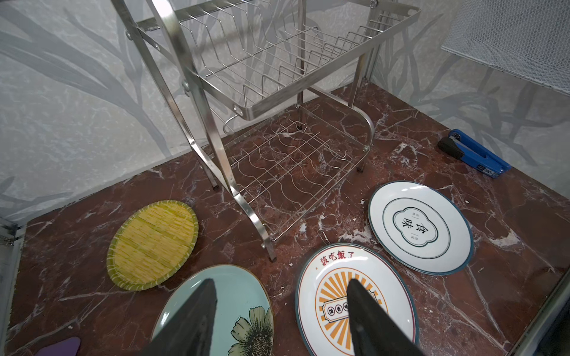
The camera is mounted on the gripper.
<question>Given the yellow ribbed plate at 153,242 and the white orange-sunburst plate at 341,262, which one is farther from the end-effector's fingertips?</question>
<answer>the yellow ribbed plate</answer>
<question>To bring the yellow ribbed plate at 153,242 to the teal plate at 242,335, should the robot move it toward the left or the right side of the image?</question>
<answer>right</answer>
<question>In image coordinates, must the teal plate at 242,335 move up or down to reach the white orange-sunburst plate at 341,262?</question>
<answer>up</answer>
